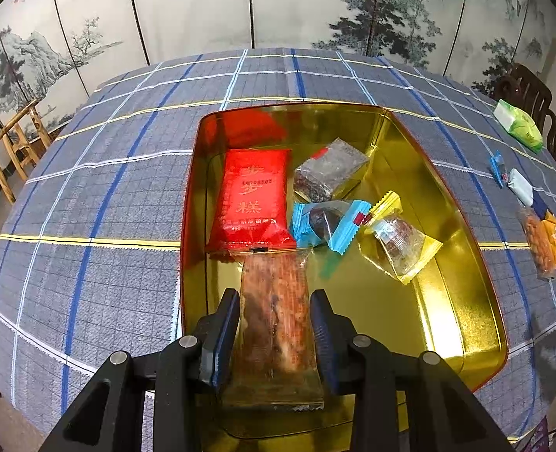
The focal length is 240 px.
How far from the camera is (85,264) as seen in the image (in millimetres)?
160

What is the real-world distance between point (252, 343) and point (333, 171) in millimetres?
130

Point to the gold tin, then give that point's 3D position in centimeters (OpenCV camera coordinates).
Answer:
(451, 332), at (12.7, 7.6, 12.8)

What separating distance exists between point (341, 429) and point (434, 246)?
13.9 cm

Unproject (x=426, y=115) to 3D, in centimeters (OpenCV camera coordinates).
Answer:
(22.9, -17.3, 29.0)

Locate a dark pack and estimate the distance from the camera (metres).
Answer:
(329,169), 0.174 metres

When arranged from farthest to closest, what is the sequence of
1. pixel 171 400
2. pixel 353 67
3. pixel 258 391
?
pixel 353 67
pixel 258 391
pixel 171 400

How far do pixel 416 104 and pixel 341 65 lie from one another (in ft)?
0.547

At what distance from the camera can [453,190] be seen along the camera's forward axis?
0.206 metres

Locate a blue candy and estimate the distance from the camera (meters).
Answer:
(327, 224), 0.147 meters

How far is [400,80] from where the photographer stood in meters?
0.363

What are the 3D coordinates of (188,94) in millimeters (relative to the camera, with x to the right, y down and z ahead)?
(-135, -203, 309)

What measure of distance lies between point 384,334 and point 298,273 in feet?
0.240

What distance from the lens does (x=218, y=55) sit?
1.380 ft

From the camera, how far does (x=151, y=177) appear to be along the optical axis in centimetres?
21.1

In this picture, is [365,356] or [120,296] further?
[120,296]

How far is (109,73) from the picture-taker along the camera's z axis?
80.9 cm

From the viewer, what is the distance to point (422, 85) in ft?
1.200

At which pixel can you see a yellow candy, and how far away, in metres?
[400,240], 0.150 metres

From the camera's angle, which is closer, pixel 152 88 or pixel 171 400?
pixel 171 400

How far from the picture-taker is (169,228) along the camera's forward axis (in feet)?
0.588

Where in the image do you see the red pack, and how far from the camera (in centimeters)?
[251,198], 17.4 centimeters
